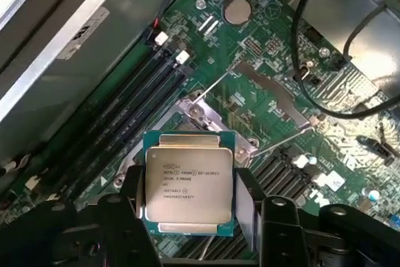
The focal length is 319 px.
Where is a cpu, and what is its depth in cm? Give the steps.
Pixel: (189, 184)
Opposite edges: (188, 234), (189, 132)
Apparent size = sqrt((189 - 188)^2 + (234 - 132)^2) = 102 px
Physical size: about 4.5 cm
Depth = focal length * physical size / apparent size = 319 * 4.5 / 102 = 14.1 cm
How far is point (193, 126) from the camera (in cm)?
24.4
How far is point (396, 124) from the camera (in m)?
0.24
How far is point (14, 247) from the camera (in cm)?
8.1
